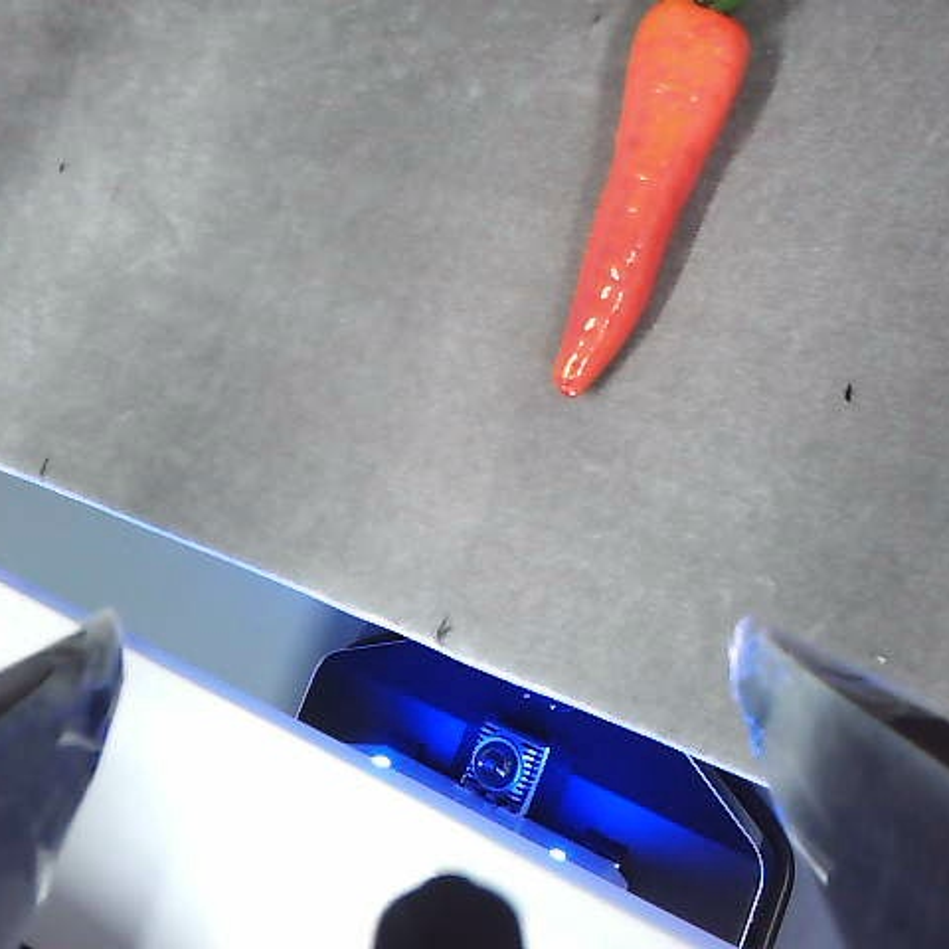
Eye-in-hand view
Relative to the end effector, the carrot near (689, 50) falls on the right.
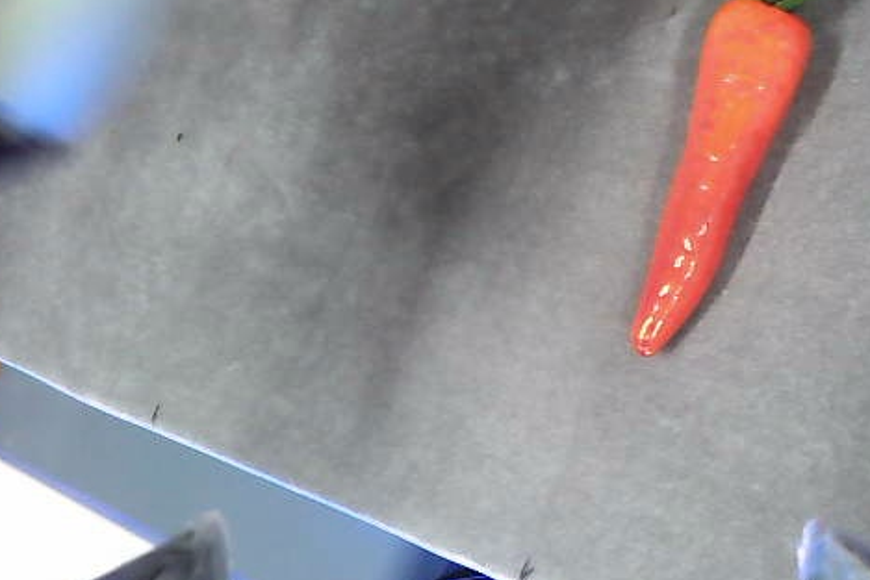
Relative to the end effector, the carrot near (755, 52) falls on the right.
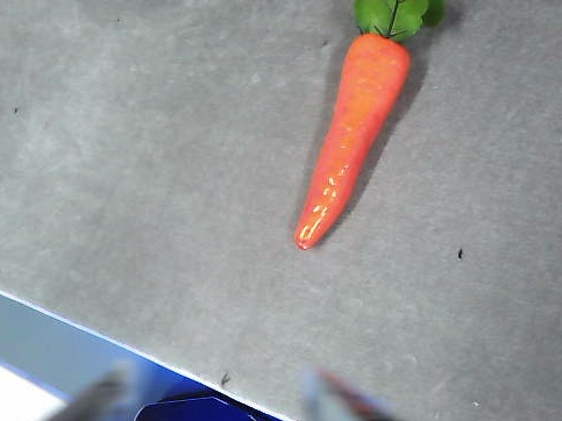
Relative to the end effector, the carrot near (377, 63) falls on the right.
